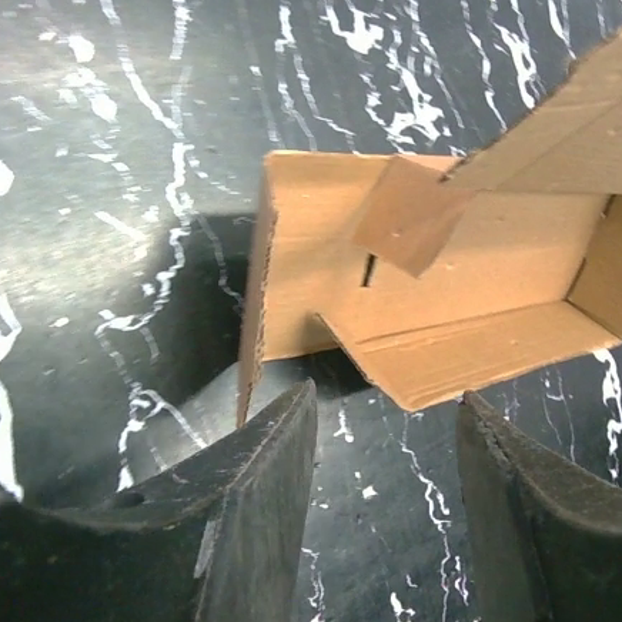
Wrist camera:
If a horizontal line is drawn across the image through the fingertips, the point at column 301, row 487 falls below it.
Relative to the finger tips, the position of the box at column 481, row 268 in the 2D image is higher.
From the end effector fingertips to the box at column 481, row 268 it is 16.0 centimetres.
